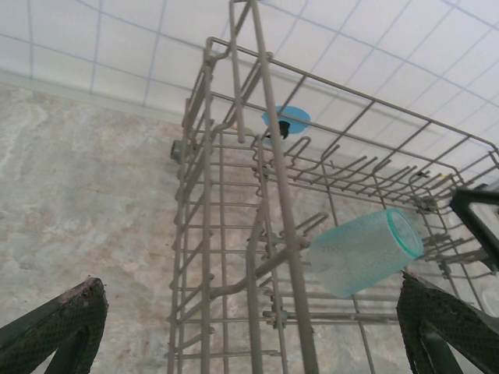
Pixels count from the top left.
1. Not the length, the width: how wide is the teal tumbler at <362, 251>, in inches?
For the teal tumbler at <362, 251>, the width is 2.6 in.
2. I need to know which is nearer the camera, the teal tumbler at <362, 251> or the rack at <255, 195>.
Of the teal tumbler at <362, 251> and the rack at <255, 195>, the lower depth value goes to the teal tumbler.
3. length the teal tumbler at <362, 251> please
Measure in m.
Measured along its longest side, the teal tumbler at <362, 251> is about 0.114 m.
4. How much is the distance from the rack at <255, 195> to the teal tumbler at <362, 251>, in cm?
Measured in 3D, the distance from the rack at <255, 195> to the teal tumbler at <362, 251> is 18.1 cm.
